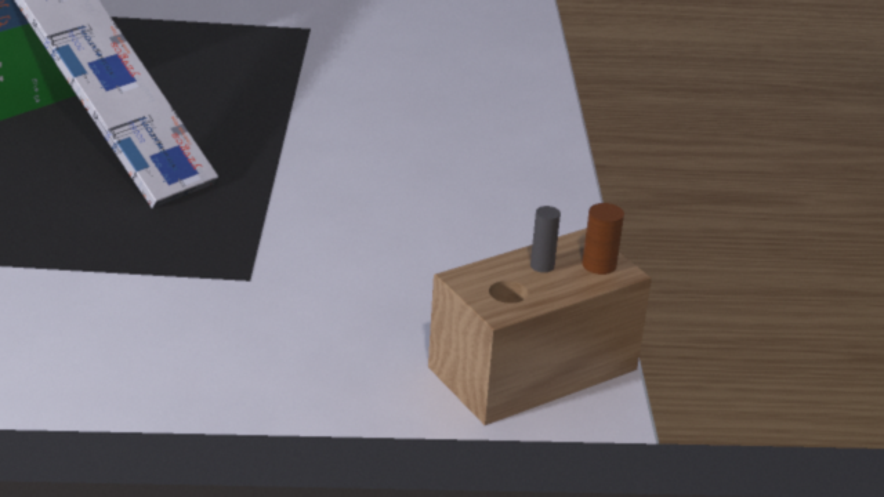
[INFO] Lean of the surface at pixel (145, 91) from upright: 58 degrees
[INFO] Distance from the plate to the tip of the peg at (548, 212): 3.0 cm
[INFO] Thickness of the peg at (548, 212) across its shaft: 1.2 cm
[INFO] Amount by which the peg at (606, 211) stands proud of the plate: 3.0 cm
